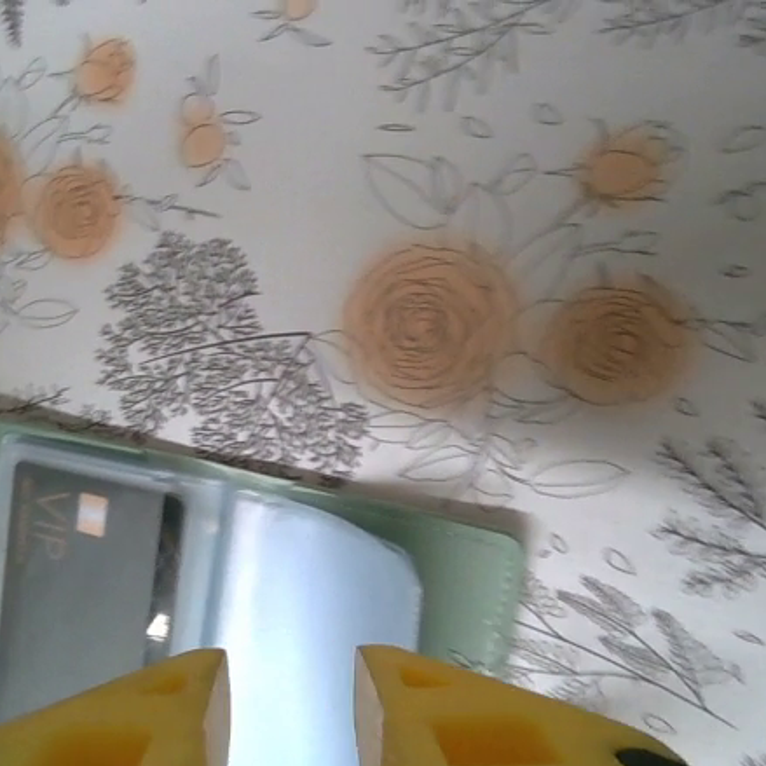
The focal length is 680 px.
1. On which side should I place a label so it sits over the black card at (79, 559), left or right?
left
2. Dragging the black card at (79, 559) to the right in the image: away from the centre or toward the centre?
toward the centre
